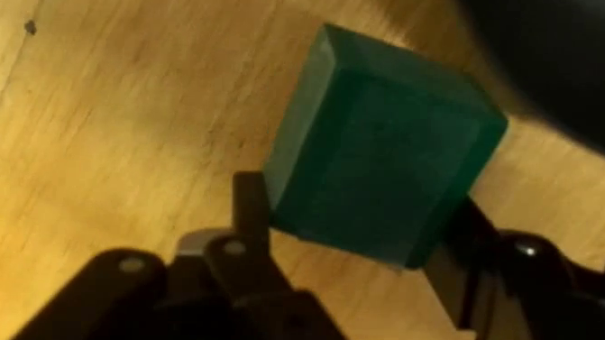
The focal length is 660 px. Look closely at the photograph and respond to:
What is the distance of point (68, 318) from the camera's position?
98mm

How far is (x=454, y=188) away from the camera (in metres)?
0.15

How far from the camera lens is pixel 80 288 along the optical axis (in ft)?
0.35

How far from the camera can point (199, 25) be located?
269mm

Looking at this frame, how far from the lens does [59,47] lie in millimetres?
272

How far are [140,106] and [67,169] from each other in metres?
0.04

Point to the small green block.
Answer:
[383, 157]

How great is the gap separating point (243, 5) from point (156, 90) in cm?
5.1

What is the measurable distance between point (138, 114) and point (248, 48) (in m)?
0.06

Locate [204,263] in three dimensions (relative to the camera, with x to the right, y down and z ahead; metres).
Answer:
(-0.019, 0.018, 0.125)

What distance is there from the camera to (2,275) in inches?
11.75

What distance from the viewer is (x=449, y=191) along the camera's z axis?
15.0cm

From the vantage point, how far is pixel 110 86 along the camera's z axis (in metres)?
0.28

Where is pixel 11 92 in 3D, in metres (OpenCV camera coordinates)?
(-0.128, -0.034, 0.279)

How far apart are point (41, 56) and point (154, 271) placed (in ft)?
0.64
